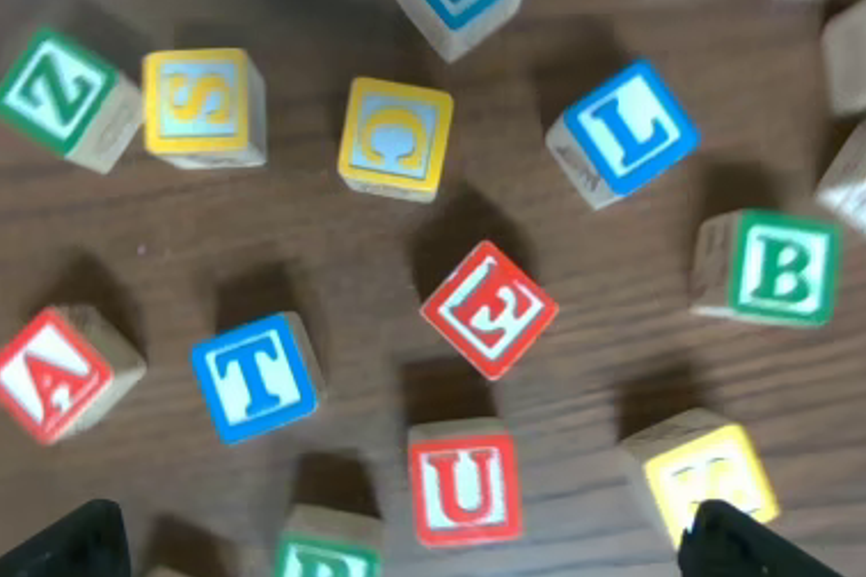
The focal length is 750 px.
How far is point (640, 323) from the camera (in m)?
0.244
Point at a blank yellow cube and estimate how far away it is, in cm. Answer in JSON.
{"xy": [693, 461], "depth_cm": 21.3}
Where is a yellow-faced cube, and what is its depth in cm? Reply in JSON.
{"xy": [397, 127], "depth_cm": 21.6}
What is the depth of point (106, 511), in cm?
9.3
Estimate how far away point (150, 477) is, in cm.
24.4
